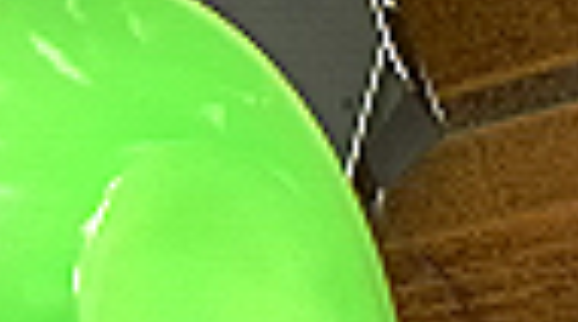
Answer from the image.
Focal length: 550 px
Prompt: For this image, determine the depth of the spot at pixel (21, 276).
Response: Looks like 18.0 cm.

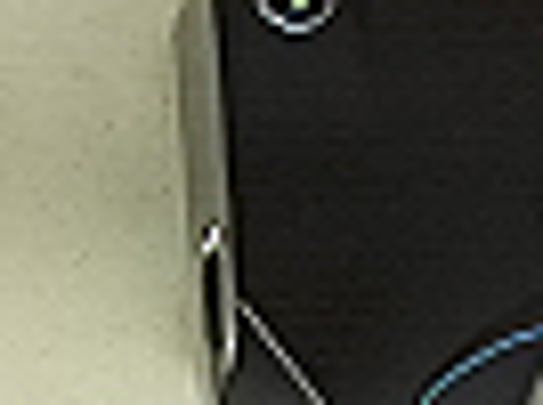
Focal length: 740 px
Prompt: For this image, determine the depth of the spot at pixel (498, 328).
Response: Looks like 41.7 cm.

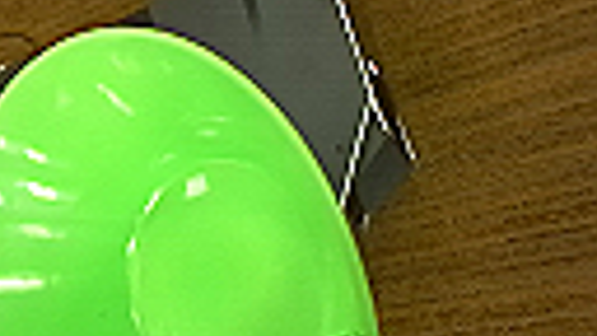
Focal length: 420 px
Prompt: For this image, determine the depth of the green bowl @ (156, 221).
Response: Looks like 18.1 cm.

